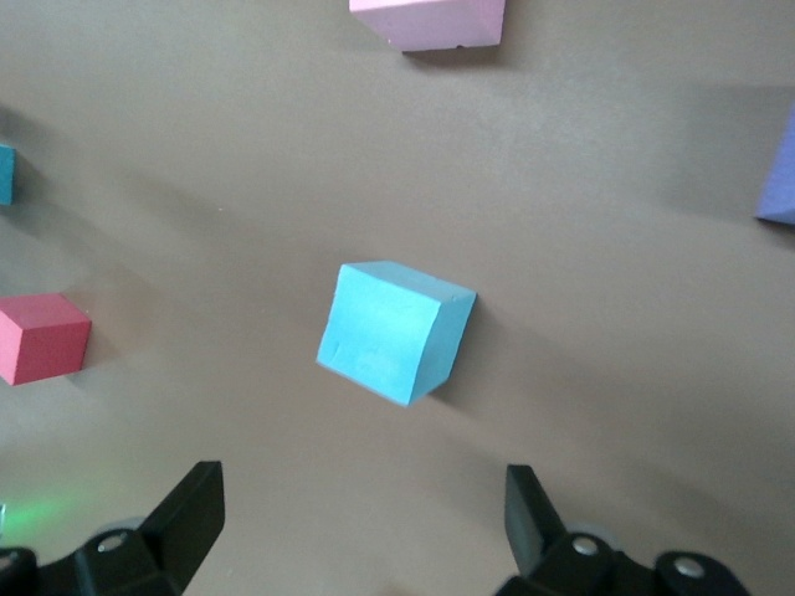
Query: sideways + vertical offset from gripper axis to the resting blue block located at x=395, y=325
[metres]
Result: 0.009 m right; 0.036 m up
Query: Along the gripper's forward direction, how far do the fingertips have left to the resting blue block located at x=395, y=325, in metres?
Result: 0.093 m
